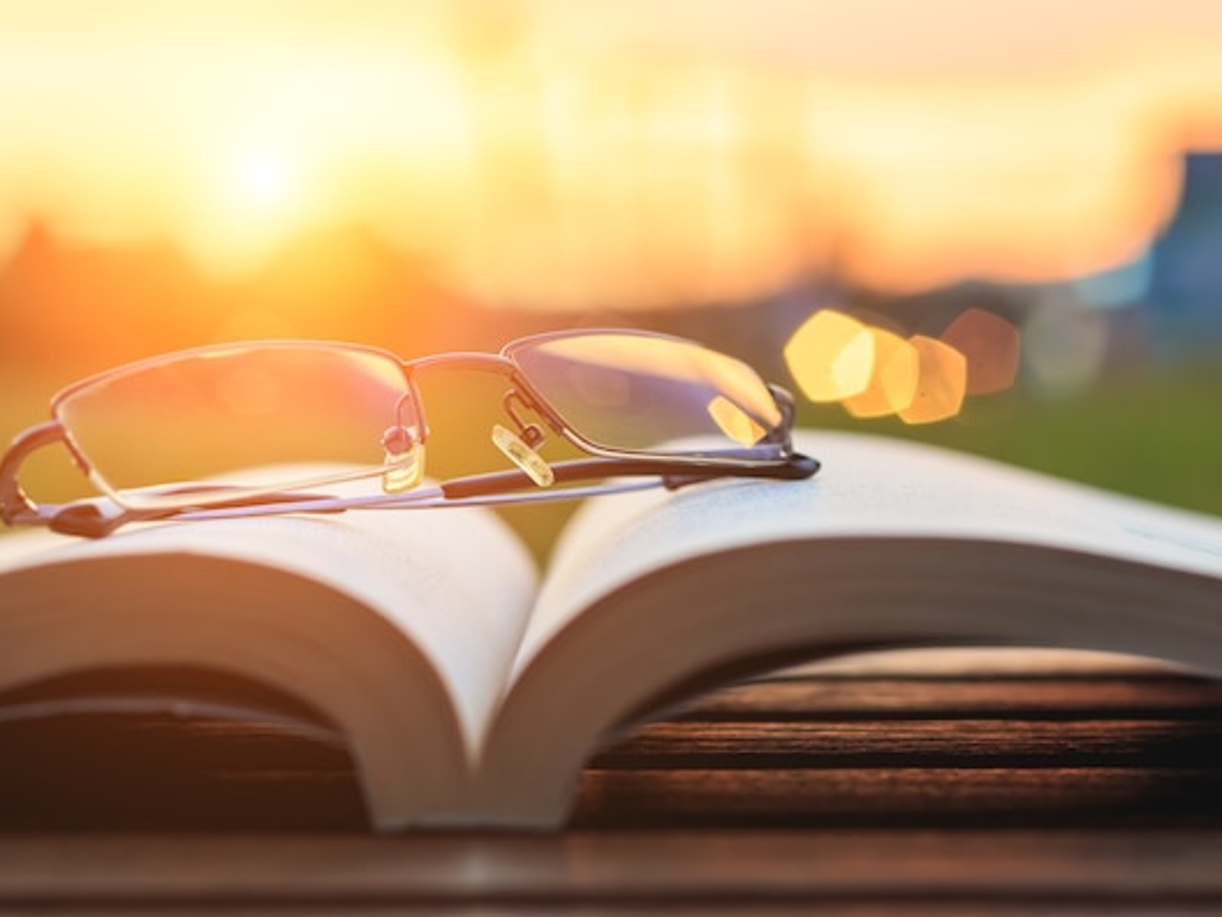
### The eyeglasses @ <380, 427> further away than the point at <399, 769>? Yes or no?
yes

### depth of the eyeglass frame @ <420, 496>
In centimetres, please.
approximately 33.0 centimetres

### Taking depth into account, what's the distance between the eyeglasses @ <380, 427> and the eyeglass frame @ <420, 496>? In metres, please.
approximately 0.016 metres

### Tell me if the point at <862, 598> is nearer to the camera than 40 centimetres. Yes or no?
yes

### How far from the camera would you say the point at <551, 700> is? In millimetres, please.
approximately 277 millimetres

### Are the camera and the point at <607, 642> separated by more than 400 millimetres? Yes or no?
no

